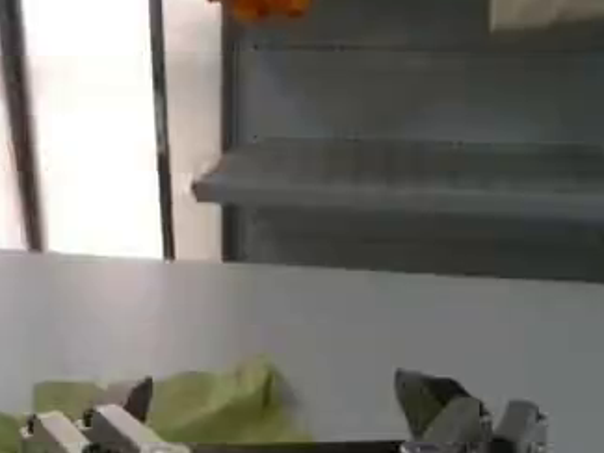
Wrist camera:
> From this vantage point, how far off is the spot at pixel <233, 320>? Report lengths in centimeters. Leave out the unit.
46.0
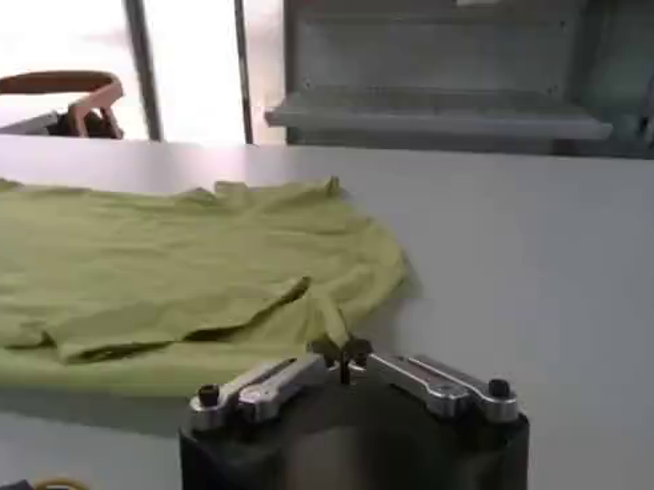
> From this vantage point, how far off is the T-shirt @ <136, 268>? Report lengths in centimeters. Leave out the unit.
37.4
